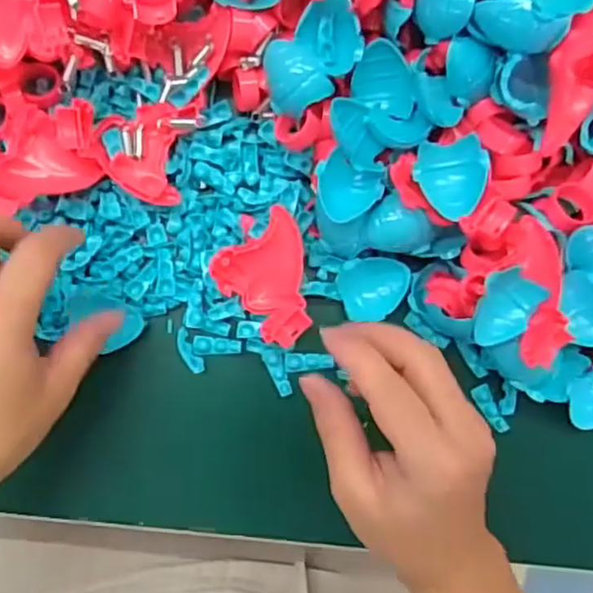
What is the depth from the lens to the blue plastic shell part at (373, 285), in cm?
39.1
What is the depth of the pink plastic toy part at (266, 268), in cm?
37.8
